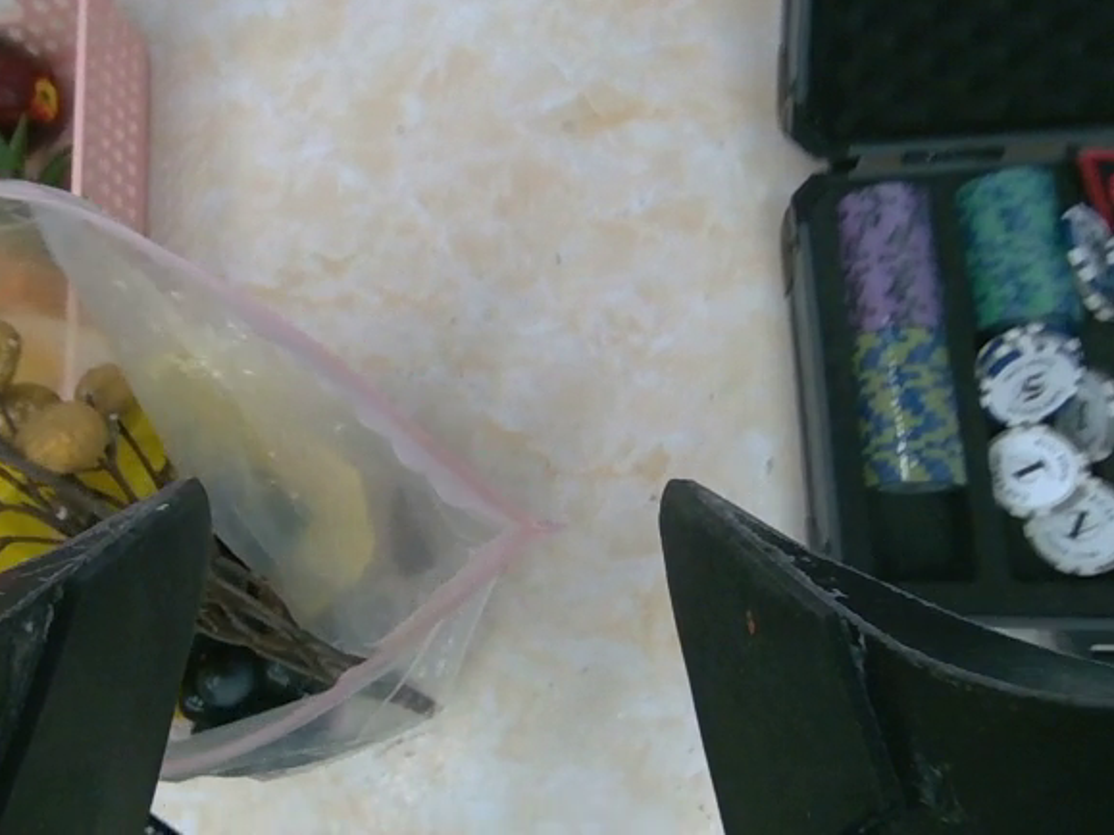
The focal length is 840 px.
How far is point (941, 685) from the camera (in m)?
0.066
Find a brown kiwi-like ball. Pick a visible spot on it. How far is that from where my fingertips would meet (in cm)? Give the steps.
Where the fingertips would meet: pixel (434, 494), depth ~ 14.9 cm
Brown kiwi-like ball: pixel (62, 439), depth ~ 23.0 cm
Ahead = object depth - fingertip depth = 23.0 - 14.9 = 8.1 cm
Right of the fingertips ~ -10.5 cm
Down from the fingertips ~ -0.4 cm
Straight-line distance = sqrt(ahead**2 + right**2 + down**2) = sqrt(8.1**2 + (-10.5)**2 + (-0.4)**2) = 13.3 cm
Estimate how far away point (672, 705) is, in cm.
39.5
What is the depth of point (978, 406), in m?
0.354
